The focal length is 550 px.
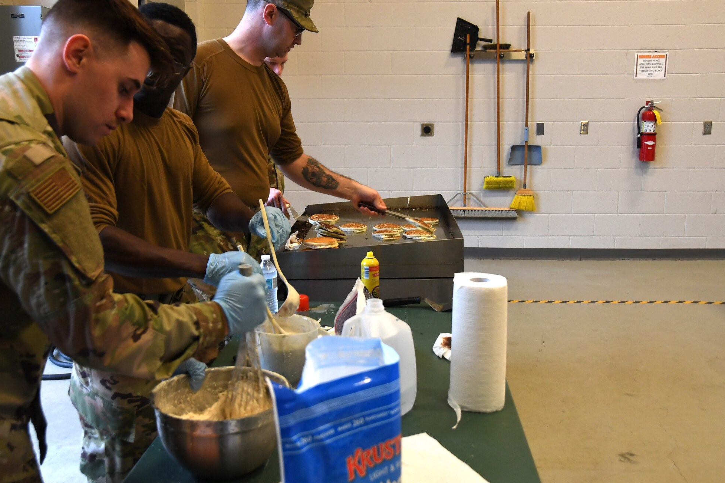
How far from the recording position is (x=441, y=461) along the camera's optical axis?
3.30 feet

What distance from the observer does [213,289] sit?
7.02 feet

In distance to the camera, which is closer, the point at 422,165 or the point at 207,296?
the point at 207,296

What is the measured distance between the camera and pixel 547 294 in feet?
14.2

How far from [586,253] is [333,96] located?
291 cm

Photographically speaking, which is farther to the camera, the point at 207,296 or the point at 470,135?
the point at 470,135

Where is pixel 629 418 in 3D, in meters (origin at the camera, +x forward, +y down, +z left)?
(2.55, 0.82, -1.23)

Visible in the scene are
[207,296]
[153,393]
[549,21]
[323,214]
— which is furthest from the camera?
[549,21]

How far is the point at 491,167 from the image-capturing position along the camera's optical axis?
17.3 ft

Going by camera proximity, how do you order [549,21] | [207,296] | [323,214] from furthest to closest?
[549,21] → [323,214] → [207,296]

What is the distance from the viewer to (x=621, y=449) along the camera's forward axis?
7.54 feet

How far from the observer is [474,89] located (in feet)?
16.9

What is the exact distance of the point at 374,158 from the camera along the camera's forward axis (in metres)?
5.35

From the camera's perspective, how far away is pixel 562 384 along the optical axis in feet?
9.47

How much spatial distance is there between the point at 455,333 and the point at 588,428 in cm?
162

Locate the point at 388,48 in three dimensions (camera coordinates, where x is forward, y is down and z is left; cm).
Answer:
(515, -181, -24)

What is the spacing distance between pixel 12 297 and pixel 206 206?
35.9 inches

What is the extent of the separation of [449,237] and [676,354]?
1578 mm

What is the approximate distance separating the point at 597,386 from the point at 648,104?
3.28 m

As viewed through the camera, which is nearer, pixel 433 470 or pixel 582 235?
pixel 433 470

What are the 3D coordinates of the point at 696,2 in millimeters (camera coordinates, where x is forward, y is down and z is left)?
(4911, -2126, -2975)

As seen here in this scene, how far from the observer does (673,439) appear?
2.37m

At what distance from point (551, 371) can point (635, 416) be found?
0.54 meters
